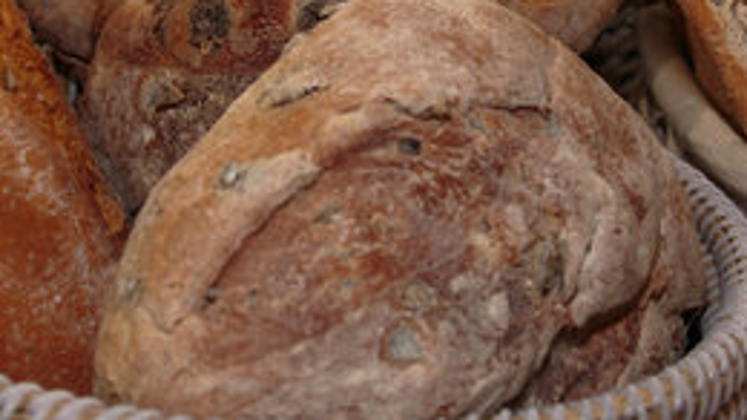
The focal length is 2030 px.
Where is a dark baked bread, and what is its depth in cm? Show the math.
Pixel: (403, 231)
Edge pixels: (104, 312), (667, 156)
Apparent span = √((667 − 104)² + (312 − 156)²) = 584 px
Physical span ≈ 18.9 cm
Depth = focal length × physical span ÷ apparent span = 2030 × 18.9 ÷ 584 = 65.7 cm
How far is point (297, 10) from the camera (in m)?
0.782
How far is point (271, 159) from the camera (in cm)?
66.4
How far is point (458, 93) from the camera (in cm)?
67.3
